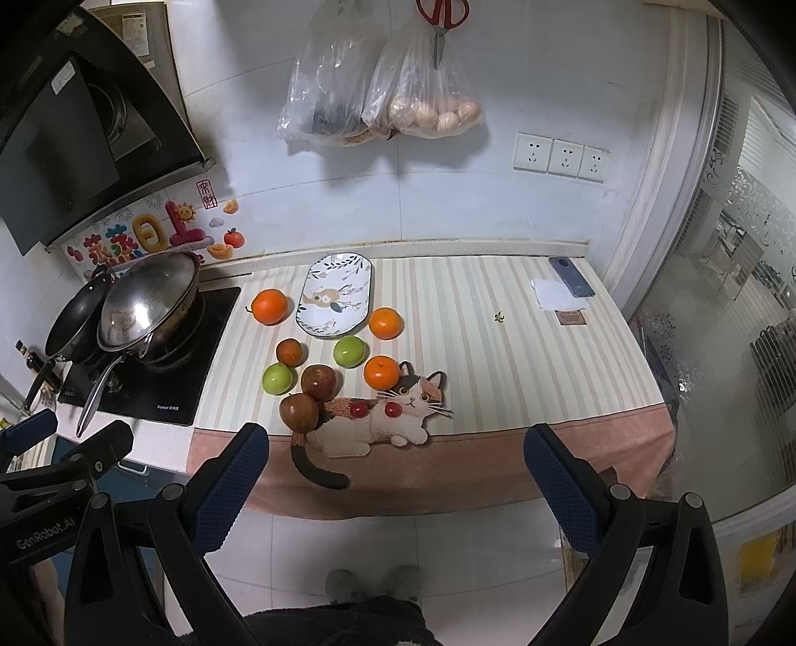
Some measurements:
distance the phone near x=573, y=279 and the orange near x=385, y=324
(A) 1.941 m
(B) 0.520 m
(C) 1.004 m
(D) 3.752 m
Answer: (B) 0.520 m
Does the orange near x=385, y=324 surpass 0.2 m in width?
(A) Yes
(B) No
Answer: (B) No
